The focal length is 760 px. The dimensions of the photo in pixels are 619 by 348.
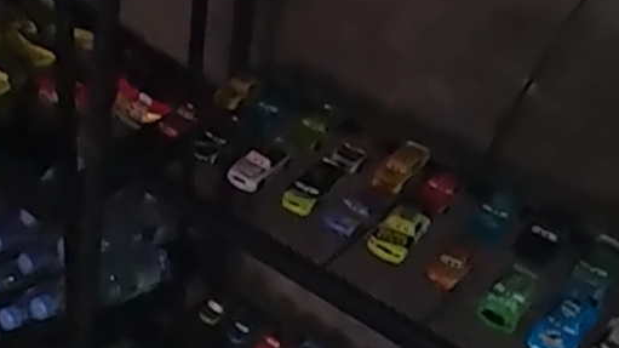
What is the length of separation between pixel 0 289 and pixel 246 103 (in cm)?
49.1

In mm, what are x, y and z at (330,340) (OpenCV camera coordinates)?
(29, 247, 1135)

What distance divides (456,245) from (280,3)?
0.394 meters

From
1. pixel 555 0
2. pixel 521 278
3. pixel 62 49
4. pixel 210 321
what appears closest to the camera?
pixel 521 278

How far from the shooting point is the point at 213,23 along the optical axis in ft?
3.258

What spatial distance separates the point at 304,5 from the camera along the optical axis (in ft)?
3.149

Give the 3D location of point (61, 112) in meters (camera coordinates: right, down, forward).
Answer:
(-0.339, -0.084, 1.013)

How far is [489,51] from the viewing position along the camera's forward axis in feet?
2.821

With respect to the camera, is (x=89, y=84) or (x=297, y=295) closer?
(x=89, y=84)

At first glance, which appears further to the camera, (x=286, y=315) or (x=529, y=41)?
(x=286, y=315)

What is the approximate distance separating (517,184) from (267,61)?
0.372 metres

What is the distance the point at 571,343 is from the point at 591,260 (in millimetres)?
116

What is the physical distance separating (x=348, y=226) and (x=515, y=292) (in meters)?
0.159

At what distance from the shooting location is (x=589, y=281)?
71.8cm

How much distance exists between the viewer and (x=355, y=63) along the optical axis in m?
0.981

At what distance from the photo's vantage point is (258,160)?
78.6 centimetres

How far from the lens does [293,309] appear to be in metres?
1.153

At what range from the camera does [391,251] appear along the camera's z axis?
71.2cm

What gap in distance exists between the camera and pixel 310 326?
1142 millimetres

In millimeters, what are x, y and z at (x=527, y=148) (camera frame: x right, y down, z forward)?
(224, -26, 808)

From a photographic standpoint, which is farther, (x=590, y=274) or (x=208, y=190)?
(x=208, y=190)

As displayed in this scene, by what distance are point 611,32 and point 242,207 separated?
503 mm

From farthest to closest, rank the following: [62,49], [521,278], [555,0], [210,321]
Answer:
[210,321] > [62,49] > [555,0] > [521,278]
